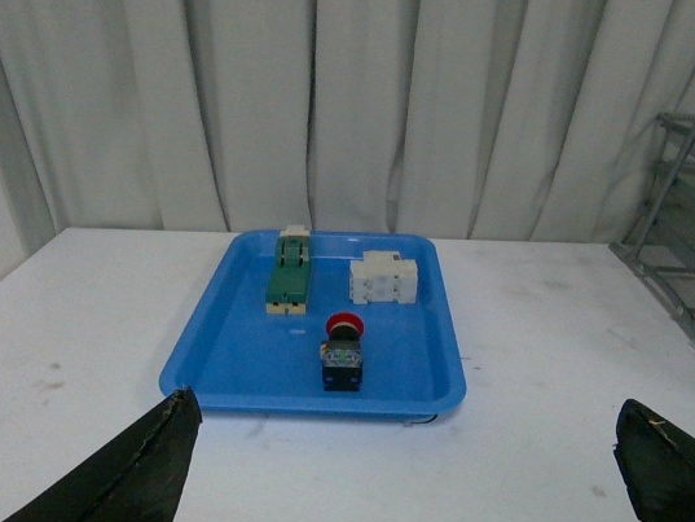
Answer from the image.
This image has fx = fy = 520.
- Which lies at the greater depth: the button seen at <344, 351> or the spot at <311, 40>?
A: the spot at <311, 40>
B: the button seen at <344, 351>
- A
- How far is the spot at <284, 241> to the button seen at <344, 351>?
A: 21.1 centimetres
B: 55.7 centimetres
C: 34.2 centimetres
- A
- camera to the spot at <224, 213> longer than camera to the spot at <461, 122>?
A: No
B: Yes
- B
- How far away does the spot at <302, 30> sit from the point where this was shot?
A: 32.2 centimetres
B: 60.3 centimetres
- B
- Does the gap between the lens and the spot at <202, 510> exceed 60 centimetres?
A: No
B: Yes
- A
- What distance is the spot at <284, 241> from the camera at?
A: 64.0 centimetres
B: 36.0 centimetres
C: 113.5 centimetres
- A
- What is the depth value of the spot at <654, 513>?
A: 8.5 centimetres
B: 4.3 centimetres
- A
